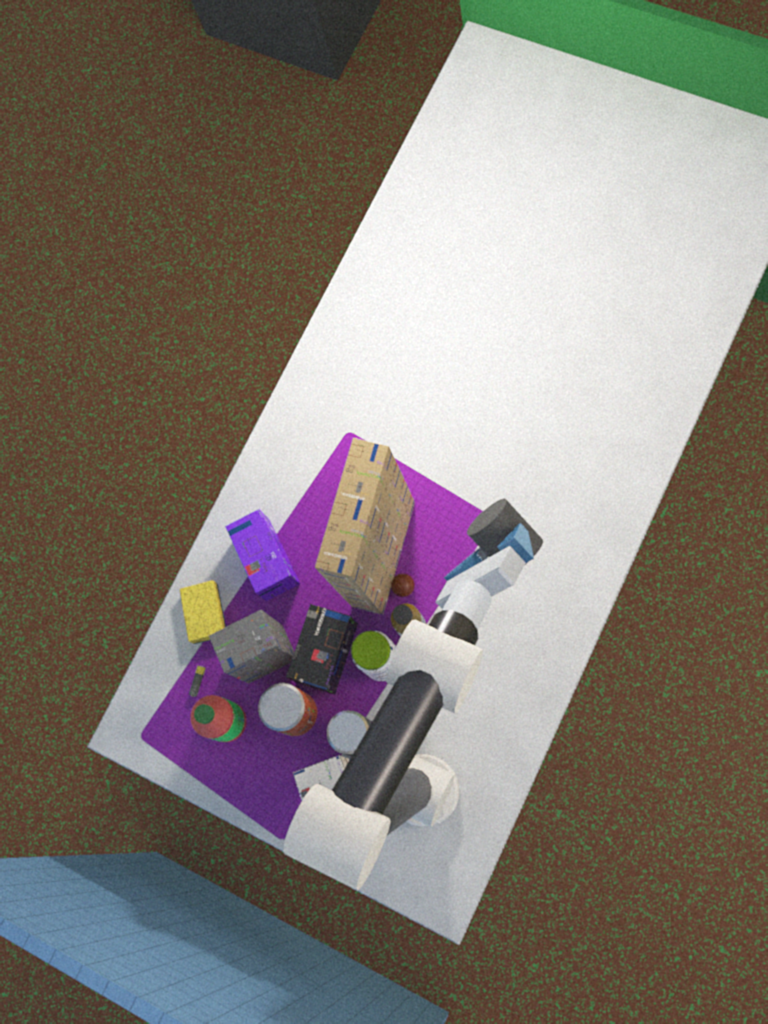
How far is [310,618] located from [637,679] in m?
0.943

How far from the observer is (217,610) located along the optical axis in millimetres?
2027

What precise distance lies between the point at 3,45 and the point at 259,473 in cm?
185.3

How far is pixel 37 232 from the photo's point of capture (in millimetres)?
3099

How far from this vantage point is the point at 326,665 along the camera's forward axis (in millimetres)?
1925

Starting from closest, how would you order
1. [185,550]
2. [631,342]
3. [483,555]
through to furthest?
1. [483,555]
2. [631,342]
3. [185,550]

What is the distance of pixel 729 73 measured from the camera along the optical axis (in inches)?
81.62

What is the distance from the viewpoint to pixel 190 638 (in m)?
2.021

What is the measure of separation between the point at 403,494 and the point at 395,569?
0.149 meters

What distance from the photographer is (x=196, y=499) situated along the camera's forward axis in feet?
9.337

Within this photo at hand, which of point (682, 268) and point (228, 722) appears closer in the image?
point (228, 722)

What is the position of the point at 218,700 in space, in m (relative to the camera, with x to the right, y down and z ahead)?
(-0.262, 0.298, 1.909)

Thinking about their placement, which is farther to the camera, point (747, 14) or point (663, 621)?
point (747, 14)

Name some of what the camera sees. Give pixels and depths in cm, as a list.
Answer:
- ball [402,585]: 197.9 cm

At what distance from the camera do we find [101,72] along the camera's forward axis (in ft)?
10.490

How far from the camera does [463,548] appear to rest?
2.021 meters

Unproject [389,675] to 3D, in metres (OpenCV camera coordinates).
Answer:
(0.007, 0.197, 1.453)

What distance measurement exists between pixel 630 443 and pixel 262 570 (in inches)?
25.63
